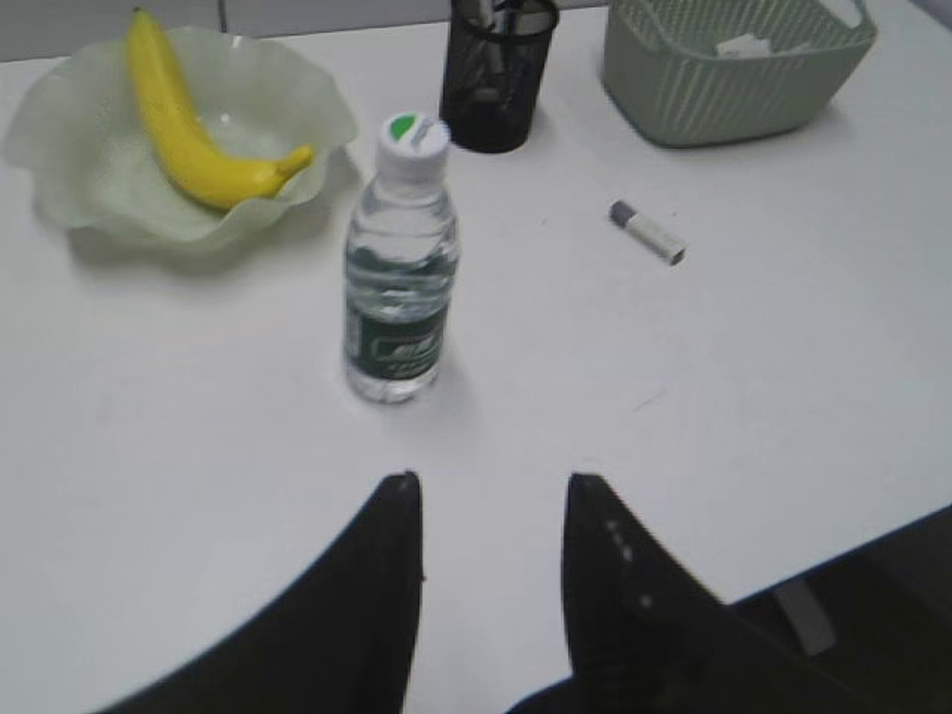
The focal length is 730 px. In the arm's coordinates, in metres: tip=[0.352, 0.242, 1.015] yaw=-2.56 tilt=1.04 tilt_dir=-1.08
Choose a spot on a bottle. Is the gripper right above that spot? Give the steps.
Bottle: pixel (402, 256)
Where the gripper would land: below the picture
Error right in the picture ≈ -0.018 m
Error up in the picture ≈ 0.188 m
Picture right, in the arm's axes = (cos(yaw), sin(yaw)) = (cos(-2.56), sin(-2.56)) = (-0.836, -0.549)
Picture up, in the arm's axes = (-sin(yaw), cos(yaw)) = (0.549, -0.836)
Move = error right * picture right + error up * picture up = -0.018 * (-0.836, -0.549) + 0.188 * (0.549, -0.836) = (0.118, -0.147) m
New position = tip + move = (0.352, 0.242) + (0.118, -0.147) = (0.470, 0.095) m
Distance to move = sqrt(0.118^2 + (-0.147)^2) = 0.189 m
Lined up (within 0.02 m)? 0.189 >= 0.02, so no
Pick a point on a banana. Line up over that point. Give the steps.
Banana: pixel (219, 179)
Where the gripper would land: below the picture
Error right in the picture ≈ -0.140 m
Error up in the picture ≈ 0.323 m
Picture right, in the arm's axes = (cos(yaw), sin(yaw)) = (cos(-2.56), sin(-2.56)) = (-0.836, -0.549)
Picture up, in the arm's axes = (-sin(yaw), cos(yaw)) = (0.549, -0.836)
Move = error right * picture right + error up * picture up = -0.140 * (-0.836, -0.549) + 0.323 * (0.549, -0.836) = (0.294, -0.193) m
New position = tip + move = (0.352, 0.242) + (0.294, -0.193) = (0.646, 0.049) m
Distance to move = sqrt(0.294^2 + (-0.193)^2) = 0.352 m
Lined up before moving (within 0.02 m)? 0.352 >= 0.02, so no
